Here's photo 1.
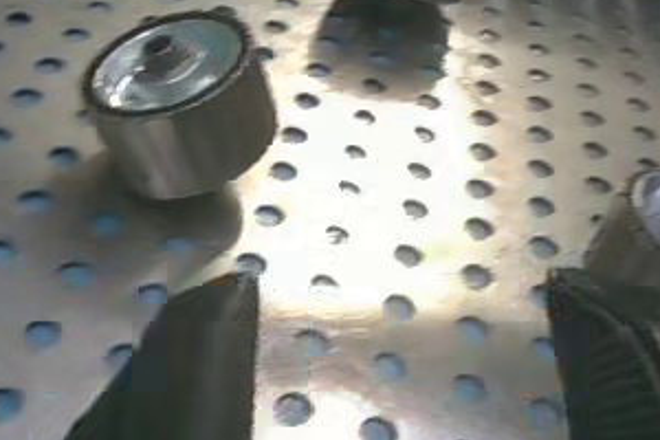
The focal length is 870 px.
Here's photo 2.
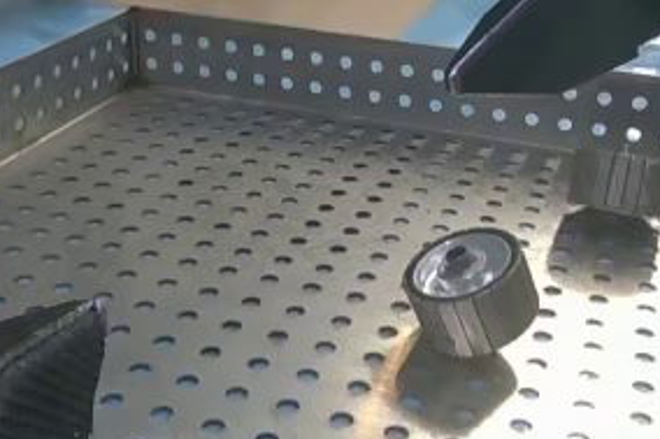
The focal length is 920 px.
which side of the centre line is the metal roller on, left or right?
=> right
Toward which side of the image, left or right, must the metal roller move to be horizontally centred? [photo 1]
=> right
